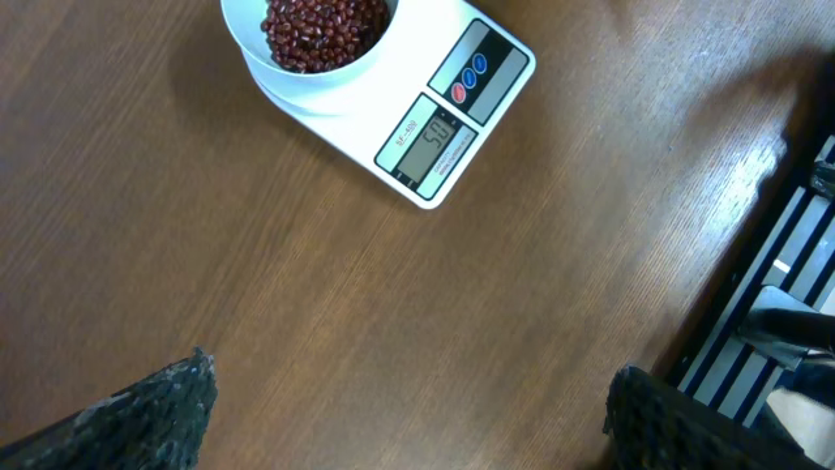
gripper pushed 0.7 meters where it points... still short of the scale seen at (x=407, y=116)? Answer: Nope.
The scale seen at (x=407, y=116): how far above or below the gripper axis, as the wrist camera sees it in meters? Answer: 0.010 meters up.
